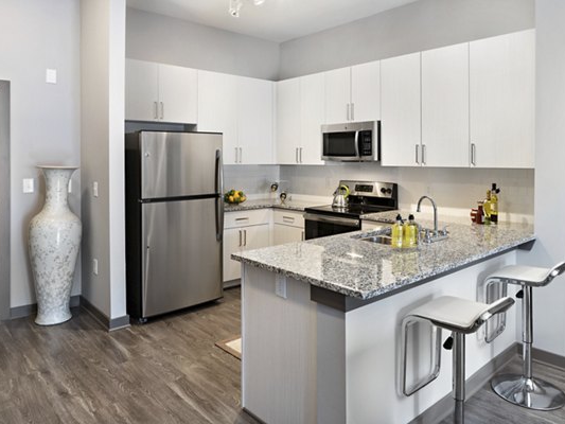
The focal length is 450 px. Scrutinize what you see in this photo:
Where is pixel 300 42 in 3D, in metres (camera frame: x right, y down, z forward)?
(0.22, -2.08, 5.54)

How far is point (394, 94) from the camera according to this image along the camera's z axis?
159 inches

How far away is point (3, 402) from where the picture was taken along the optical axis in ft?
8.61

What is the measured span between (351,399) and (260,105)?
3885mm

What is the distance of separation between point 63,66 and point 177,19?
1.36m

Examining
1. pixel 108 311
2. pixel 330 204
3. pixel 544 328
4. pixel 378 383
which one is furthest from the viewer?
pixel 330 204

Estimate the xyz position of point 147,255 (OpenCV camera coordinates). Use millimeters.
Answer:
(-1132, 370, 3826)

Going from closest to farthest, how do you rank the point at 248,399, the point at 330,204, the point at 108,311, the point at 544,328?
the point at 248,399 → the point at 544,328 → the point at 108,311 → the point at 330,204

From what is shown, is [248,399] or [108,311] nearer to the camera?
[248,399]

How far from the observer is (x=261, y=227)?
5013 millimetres

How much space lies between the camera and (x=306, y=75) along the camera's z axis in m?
5.04

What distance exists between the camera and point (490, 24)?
3.78 metres

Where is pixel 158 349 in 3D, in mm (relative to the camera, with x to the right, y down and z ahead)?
(-911, 1010, 3341)

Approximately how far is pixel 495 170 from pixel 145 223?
9.70 feet

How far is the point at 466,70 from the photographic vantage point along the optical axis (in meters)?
3.49

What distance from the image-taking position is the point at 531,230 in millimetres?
3183

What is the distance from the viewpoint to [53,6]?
4.03 metres

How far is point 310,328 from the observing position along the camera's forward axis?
6.71 ft

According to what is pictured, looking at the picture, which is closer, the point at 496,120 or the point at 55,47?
the point at 496,120

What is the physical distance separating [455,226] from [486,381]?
1115 mm

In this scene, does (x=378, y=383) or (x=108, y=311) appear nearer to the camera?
(x=378, y=383)

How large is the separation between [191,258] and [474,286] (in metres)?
2.44

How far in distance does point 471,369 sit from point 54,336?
10.0 ft
